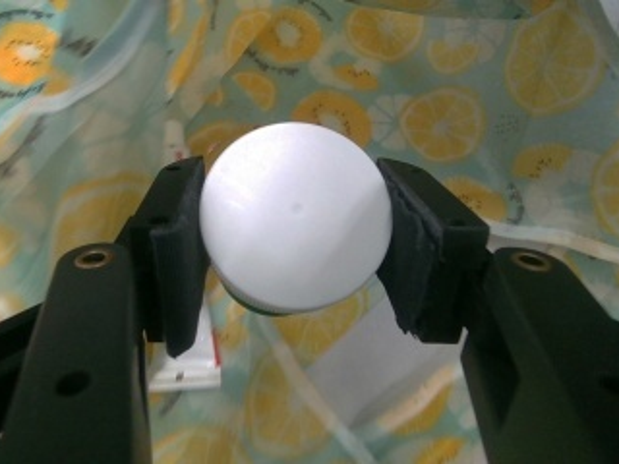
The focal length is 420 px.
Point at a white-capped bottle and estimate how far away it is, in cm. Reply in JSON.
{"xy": [294, 219], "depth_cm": 7.8}
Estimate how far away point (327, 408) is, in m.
0.199
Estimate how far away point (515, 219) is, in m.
0.231
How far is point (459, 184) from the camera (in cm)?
23.9
